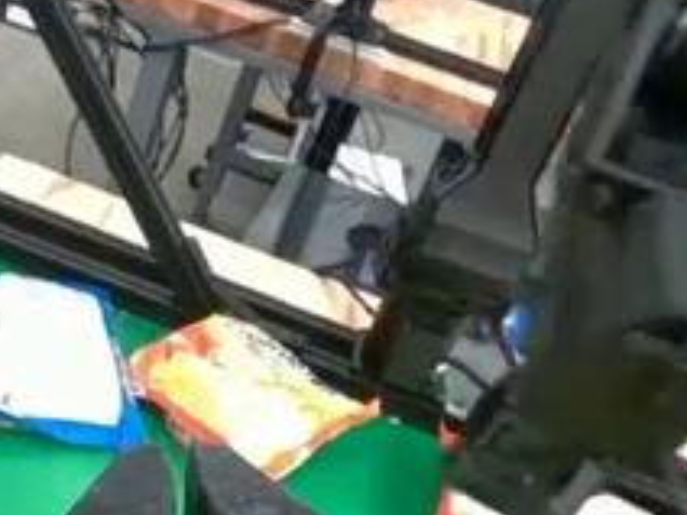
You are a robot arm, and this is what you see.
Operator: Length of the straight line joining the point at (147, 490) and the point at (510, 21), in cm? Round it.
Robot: My estimate is 234 centimeters.
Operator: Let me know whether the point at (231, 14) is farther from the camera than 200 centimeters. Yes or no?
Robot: No
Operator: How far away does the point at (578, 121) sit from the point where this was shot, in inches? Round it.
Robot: 16 inches, roughly.
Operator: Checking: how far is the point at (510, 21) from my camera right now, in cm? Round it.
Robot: Approximately 235 centimeters.
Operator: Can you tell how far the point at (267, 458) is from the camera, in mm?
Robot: Approximately 579 millimeters.
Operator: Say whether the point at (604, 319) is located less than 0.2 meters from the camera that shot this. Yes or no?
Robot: No
